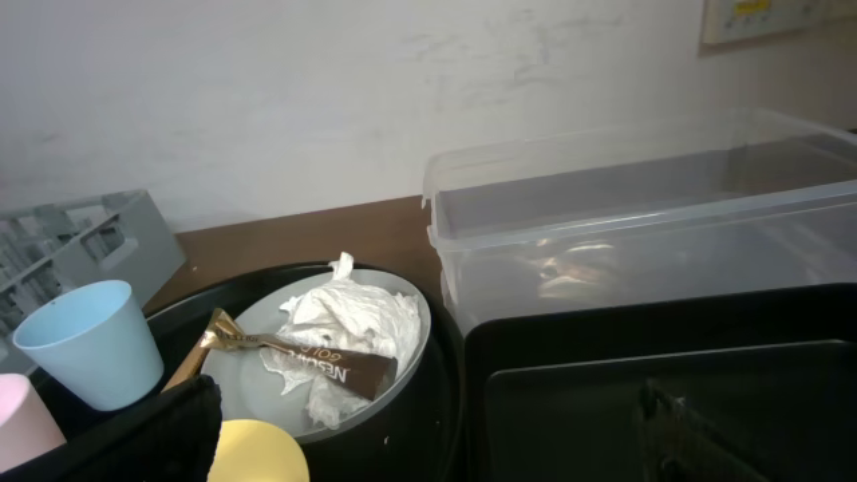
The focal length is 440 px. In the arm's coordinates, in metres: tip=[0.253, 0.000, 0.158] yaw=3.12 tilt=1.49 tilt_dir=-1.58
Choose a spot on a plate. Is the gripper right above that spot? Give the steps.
Plate: pixel (255, 382)
Spot straight below the gripper: below the picture
Error right in the picture ≈ -0.168 m
Error up in the picture ≈ 0.180 m
Picture right, in the arm's axes = (cos(yaw), sin(yaw)) = (cos(3.12), sin(3.12)) = (-1.000, 0.022)
Picture up, in the arm's axes = (-sin(yaw), cos(yaw)) = (-0.022, -1.000)
Move = error right · picture right + error up · picture up = -0.168 · (-1.000, 0.022) + 0.180 · (-0.022, -1.000) = (0.164, -0.184) m
New position = tip + move = (0.253, 0.000) + (0.164, -0.184) = (0.417, -0.184) m
Distance to move = √(0.164² + (-0.184)²) = 0.246 m
Lined up (within 0.02 m)? 0.246 ≥ 0.02, so no
